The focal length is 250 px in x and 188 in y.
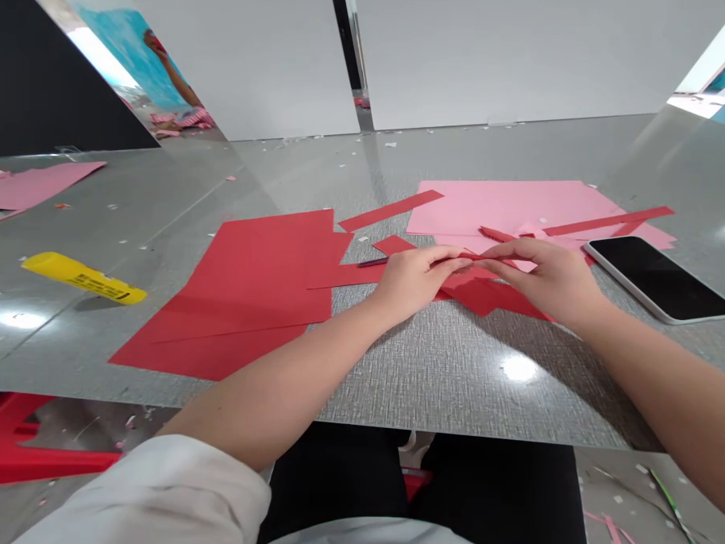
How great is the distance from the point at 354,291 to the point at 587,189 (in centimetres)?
47.4

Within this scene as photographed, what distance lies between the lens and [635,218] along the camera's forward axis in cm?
32.8

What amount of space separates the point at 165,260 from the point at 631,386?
0.60m

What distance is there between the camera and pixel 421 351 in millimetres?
251

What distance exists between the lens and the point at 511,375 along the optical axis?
218 mm

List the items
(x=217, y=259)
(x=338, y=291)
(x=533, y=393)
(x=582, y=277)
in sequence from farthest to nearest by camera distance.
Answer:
1. (x=217, y=259)
2. (x=338, y=291)
3. (x=533, y=393)
4. (x=582, y=277)

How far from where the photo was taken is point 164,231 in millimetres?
512

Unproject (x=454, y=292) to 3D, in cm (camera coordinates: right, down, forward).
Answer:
(11.3, 3.3, 29.3)

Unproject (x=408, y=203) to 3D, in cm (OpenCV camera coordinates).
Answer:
(8.6, -16.8, 45.3)

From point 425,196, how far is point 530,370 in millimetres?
397

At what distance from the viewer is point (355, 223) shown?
0.43 metres

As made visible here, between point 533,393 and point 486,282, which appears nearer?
point 533,393

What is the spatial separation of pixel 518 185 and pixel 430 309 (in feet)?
1.24

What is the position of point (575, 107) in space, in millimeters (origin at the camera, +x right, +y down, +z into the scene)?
(587, -601, 616)

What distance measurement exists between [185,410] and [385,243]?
0.31m

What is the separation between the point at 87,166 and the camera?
33.08 inches

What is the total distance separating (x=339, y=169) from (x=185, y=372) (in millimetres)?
579

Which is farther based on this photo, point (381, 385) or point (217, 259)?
point (217, 259)

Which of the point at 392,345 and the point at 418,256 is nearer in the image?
the point at 418,256

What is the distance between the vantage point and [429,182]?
50.1cm

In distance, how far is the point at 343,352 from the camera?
21.0cm

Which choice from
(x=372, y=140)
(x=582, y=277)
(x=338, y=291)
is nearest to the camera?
(x=582, y=277)

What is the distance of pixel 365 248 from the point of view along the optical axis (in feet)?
1.25
